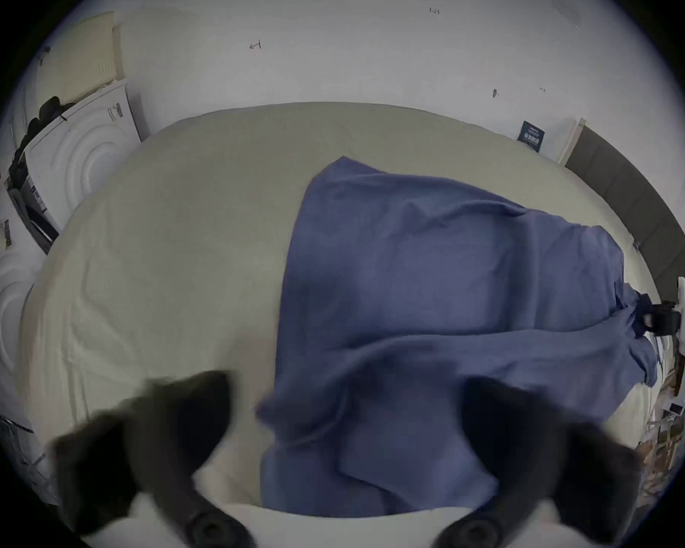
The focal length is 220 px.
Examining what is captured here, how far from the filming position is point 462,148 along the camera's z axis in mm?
380

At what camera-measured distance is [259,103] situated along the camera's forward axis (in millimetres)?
646

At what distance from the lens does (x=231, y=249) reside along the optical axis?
0.179m

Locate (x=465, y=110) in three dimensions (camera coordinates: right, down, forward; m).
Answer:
(0.515, -0.700, 0.640)

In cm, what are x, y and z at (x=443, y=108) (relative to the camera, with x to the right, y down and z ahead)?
(41.2, -69.1, 65.1)

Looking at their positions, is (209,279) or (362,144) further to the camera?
(362,144)

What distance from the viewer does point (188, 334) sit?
132 millimetres

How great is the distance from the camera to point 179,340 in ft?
0.422

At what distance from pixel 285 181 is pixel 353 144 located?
15.9 cm

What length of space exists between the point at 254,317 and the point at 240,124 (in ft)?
1.831

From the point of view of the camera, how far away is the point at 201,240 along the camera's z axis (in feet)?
0.608

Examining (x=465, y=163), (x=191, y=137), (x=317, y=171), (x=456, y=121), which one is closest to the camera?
(x=317, y=171)

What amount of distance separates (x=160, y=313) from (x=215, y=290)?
5.9 centimetres

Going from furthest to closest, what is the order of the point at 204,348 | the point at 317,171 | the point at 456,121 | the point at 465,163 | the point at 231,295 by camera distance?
the point at 456,121, the point at 465,163, the point at 317,171, the point at 231,295, the point at 204,348

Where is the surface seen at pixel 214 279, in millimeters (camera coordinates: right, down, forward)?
(-107, 4, 160)

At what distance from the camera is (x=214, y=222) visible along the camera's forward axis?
200 mm

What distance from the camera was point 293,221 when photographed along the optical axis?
199 mm

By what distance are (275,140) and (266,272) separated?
304 mm

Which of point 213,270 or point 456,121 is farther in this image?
point 456,121

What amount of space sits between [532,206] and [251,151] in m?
0.491

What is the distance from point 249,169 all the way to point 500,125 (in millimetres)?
1087

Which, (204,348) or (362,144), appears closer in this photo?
(204,348)

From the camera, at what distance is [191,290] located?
0.502ft
